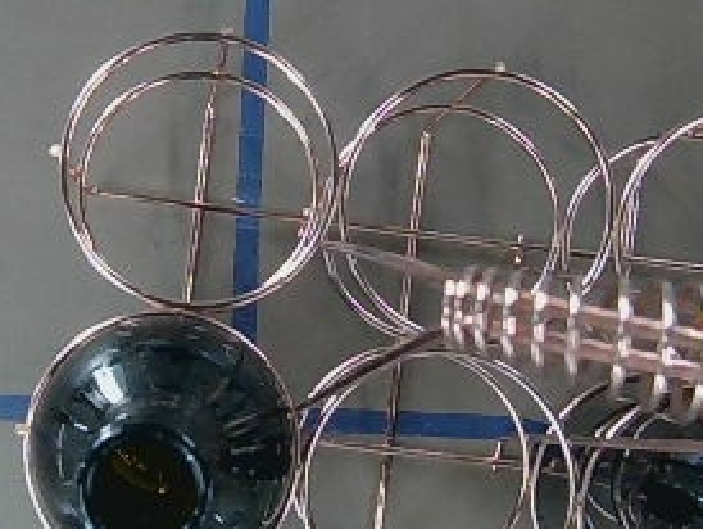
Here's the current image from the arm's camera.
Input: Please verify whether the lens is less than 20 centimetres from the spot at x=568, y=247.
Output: nope
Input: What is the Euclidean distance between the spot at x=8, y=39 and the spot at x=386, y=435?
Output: 220 millimetres
